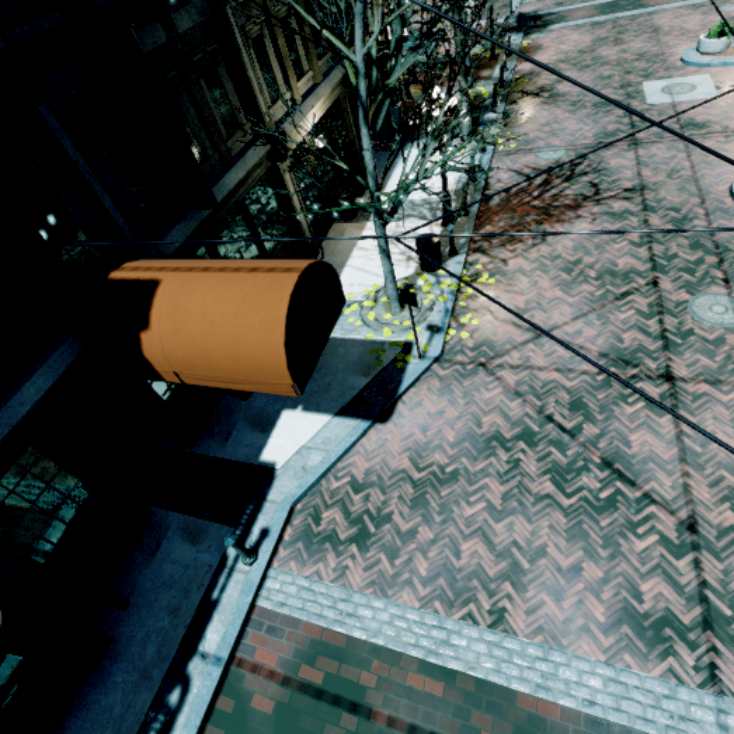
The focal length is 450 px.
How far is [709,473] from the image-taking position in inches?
286

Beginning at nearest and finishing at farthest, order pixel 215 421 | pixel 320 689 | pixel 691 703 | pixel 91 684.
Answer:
1. pixel 691 703
2. pixel 320 689
3. pixel 91 684
4. pixel 215 421

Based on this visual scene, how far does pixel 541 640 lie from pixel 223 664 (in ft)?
15.2

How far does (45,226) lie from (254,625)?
6.93m

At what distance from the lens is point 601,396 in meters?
8.57

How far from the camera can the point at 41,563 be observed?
22.6ft

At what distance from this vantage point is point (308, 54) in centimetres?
1226

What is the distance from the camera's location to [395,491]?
8199 millimetres

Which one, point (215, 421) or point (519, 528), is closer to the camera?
point (519, 528)

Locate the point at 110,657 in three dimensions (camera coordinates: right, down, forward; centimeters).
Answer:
(-412, 465, 724)

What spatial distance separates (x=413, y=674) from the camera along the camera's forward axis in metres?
6.36

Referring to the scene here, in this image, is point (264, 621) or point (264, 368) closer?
point (264, 368)

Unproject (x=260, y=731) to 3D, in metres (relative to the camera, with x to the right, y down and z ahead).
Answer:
(-1.48, 5.03, 6.30)

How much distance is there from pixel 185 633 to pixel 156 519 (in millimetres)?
2315

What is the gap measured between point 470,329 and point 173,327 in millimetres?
6691

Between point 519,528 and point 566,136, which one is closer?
point 519,528

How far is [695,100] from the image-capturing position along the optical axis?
15141mm

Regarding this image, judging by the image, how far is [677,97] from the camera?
611 inches

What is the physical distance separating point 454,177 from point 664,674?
1379 centimetres

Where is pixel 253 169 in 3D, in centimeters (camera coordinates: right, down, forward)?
(-269, -470, 1050)

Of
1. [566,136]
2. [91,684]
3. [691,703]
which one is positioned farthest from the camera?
[566,136]

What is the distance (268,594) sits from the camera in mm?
7490

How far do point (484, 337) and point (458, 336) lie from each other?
0.60 m
